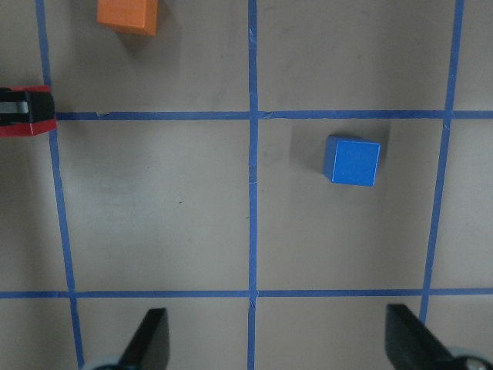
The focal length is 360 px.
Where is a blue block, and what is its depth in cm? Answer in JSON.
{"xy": [351, 157], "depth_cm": 39.9}
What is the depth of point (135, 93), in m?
0.430
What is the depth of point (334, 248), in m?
0.477
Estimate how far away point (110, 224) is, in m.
0.467
